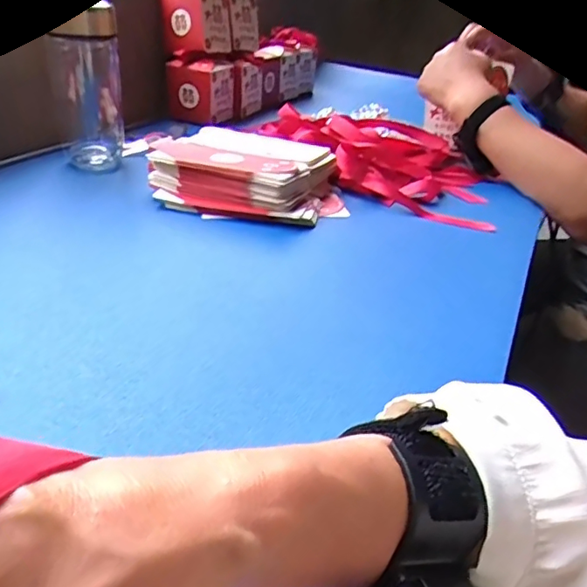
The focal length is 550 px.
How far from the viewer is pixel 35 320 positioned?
0.41m

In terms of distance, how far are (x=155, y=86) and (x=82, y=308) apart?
2.167 feet

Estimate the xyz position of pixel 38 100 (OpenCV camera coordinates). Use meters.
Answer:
(-0.302, -0.229, 0.654)

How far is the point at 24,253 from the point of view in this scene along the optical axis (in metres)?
0.54

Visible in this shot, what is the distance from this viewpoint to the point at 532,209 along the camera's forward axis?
714 mm

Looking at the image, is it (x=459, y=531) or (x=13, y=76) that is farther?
(x=13, y=76)

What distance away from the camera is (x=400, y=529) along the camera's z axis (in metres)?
0.18

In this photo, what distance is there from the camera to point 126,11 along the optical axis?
0.92 metres

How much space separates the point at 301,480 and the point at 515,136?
62.7 cm

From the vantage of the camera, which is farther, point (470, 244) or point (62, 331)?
point (470, 244)

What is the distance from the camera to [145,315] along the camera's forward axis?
0.42 m

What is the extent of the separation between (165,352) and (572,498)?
0.26 meters

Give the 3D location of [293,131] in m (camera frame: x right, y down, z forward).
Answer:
(-0.001, -0.233, 0.794)

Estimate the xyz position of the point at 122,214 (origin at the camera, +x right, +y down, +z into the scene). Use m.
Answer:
(-0.187, -0.087, 0.604)

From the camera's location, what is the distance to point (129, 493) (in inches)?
5.04

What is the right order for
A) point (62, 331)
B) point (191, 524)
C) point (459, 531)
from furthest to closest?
point (62, 331) > point (459, 531) > point (191, 524)

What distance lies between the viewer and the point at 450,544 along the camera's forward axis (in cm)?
19.1

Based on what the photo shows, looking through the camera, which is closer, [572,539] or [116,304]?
[572,539]

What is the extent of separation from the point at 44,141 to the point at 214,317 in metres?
0.41

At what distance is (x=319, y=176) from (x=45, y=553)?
59.7 centimetres

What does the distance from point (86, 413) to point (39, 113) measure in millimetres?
481

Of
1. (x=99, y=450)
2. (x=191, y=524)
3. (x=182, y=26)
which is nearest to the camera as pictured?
(x=191, y=524)

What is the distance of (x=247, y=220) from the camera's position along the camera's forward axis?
590 mm
